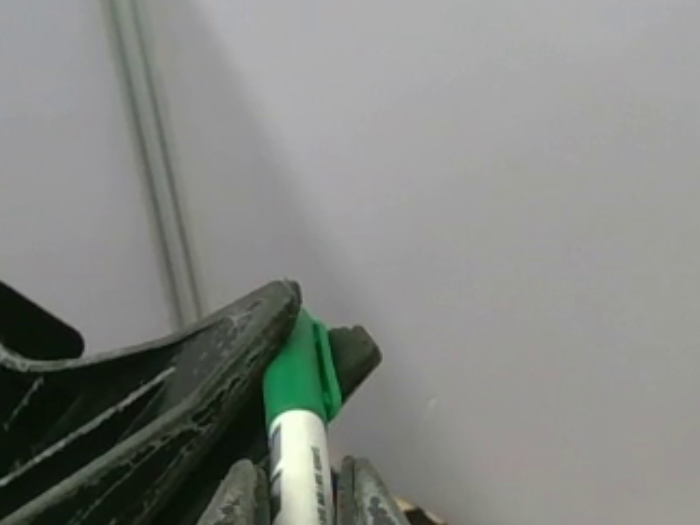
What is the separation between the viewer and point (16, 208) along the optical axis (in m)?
0.841

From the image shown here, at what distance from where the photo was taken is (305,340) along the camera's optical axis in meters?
0.188

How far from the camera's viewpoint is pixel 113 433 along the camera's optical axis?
7.77 inches

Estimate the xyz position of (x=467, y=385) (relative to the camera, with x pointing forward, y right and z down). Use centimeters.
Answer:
(84.7, 10.7, 11.3)

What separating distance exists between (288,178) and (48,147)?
0.741 feet

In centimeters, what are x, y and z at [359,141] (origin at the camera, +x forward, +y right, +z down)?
(86.8, 0.8, -10.9)

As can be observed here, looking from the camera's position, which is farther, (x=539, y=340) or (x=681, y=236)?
(x=539, y=340)

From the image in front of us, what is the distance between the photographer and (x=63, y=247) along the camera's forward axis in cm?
88.2

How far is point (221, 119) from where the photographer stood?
0.952 meters

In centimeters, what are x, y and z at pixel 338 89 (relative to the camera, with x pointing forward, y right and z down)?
(87.2, -1.1, -15.6)

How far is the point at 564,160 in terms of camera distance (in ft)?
2.509

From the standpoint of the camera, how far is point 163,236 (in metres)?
0.979

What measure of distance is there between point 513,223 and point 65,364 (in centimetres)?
61.2

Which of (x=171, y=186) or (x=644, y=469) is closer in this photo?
(x=644, y=469)

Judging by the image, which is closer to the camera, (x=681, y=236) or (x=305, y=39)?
(x=681, y=236)

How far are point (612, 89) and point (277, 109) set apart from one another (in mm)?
324

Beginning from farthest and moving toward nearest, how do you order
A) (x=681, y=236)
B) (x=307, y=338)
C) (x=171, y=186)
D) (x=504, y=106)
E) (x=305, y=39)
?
(x=171, y=186), (x=305, y=39), (x=504, y=106), (x=681, y=236), (x=307, y=338)

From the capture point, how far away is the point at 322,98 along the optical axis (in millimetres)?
882

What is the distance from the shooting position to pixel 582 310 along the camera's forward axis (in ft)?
2.548

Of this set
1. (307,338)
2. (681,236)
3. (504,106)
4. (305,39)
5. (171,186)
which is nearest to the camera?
(307,338)

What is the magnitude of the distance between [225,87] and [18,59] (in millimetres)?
196

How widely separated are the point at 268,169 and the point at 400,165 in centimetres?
14.8

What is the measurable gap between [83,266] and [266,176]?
198 millimetres
